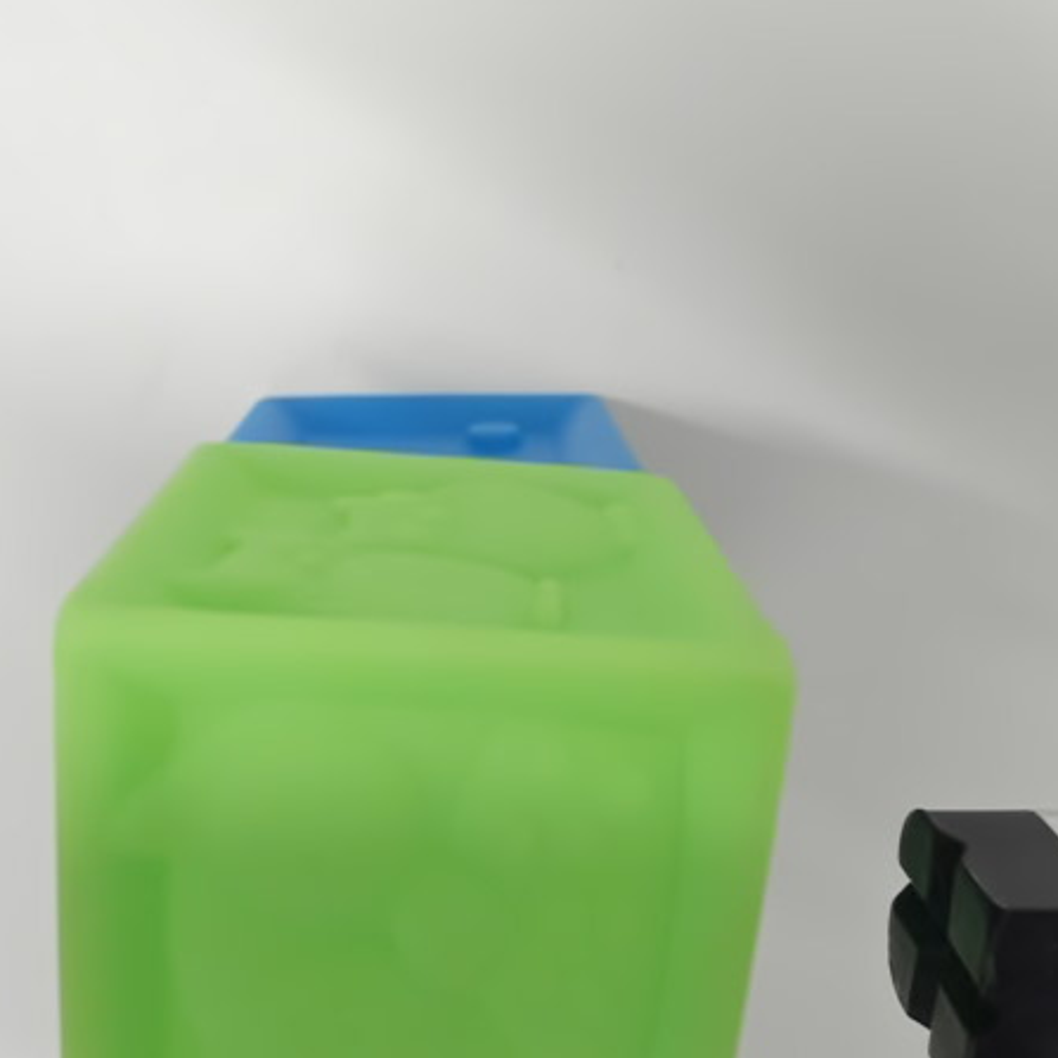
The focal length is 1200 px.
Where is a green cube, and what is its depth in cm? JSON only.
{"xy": [420, 730], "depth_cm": 9.0}
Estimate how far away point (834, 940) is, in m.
0.213
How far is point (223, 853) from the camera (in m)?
0.091
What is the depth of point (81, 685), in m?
0.086
